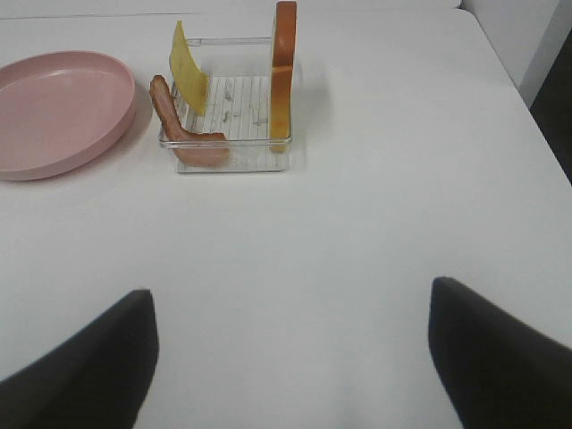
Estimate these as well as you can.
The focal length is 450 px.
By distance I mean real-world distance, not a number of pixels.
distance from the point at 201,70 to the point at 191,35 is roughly 10.3 cm
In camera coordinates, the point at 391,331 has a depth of 35.7 cm.
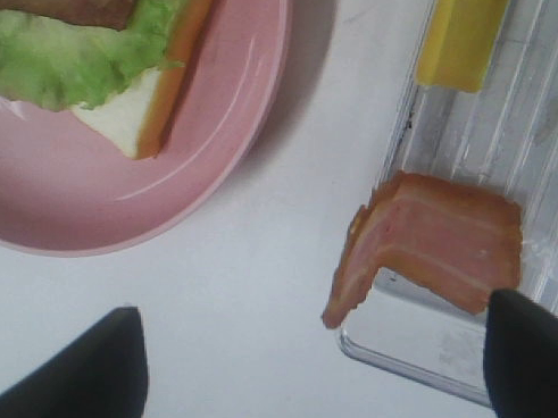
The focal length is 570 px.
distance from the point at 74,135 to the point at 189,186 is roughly 6.2 cm
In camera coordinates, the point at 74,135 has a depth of 26.4 cm.
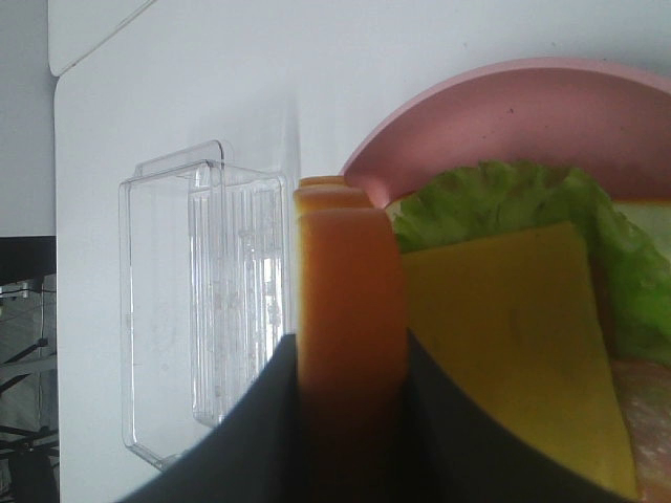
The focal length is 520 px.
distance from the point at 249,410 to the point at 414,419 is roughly 2.6 cm
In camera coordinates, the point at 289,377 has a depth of 9.4 cm.
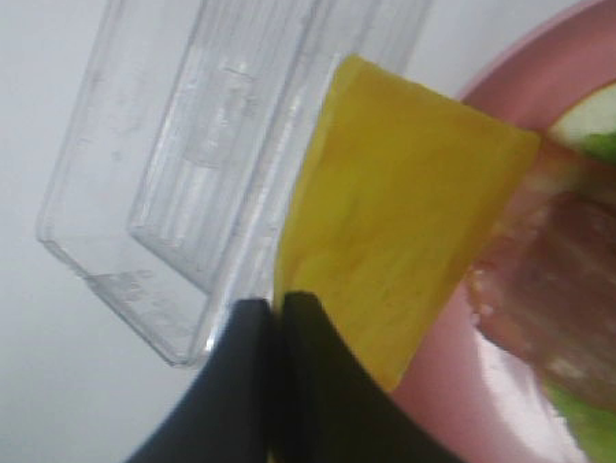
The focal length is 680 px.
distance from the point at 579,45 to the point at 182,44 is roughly 21.6 cm
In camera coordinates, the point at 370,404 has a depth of 8.5 cm.
